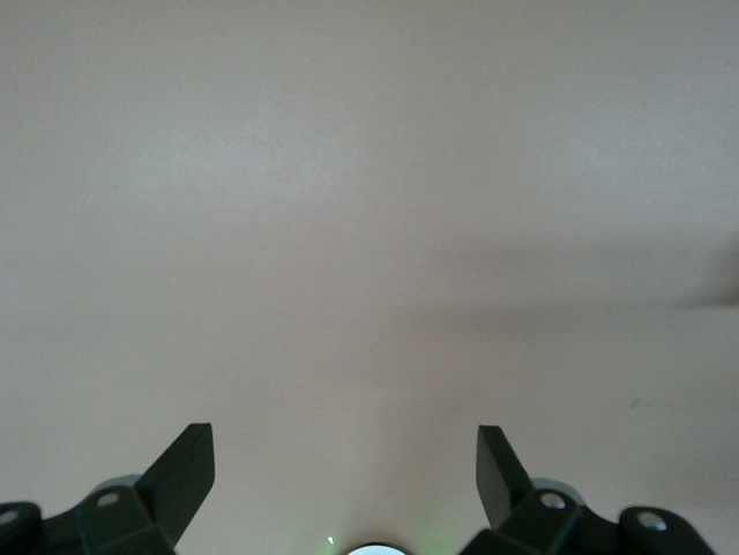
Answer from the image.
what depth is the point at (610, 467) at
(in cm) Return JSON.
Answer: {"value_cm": 68.0}
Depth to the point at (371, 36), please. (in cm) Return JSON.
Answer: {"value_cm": 57.8}
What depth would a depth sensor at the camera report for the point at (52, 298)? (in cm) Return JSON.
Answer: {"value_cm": 65.3}
